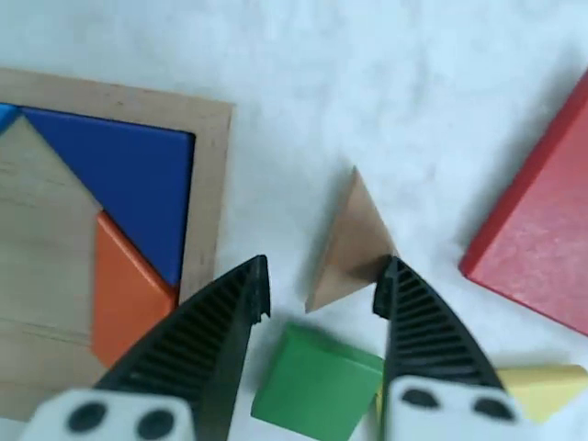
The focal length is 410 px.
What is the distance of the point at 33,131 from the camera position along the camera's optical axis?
124 mm

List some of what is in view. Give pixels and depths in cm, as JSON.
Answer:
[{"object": "tan triangle", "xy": [354, 241], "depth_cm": 11.8}]

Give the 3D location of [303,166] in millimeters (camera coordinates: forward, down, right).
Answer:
(121, -16, 0)

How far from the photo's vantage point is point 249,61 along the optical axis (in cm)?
11.5

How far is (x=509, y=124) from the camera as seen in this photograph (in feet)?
0.367

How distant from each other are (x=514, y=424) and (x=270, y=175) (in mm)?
84

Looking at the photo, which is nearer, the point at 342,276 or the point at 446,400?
the point at 446,400

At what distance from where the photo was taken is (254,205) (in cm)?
12.6

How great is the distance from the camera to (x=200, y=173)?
0.116 m

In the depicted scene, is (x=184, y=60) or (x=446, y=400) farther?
(x=184, y=60)

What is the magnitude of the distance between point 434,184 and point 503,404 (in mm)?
62

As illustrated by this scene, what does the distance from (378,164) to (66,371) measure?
129 millimetres

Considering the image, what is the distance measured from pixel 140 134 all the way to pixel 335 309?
78 millimetres

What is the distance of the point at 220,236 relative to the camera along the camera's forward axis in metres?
0.129

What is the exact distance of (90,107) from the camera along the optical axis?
0.375 feet

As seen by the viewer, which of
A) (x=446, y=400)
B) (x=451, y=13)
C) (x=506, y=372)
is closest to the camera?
(x=446, y=400)

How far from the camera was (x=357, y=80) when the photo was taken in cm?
11.3

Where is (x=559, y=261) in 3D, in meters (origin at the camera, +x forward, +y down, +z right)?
(0.114, 0.011, 0.070)
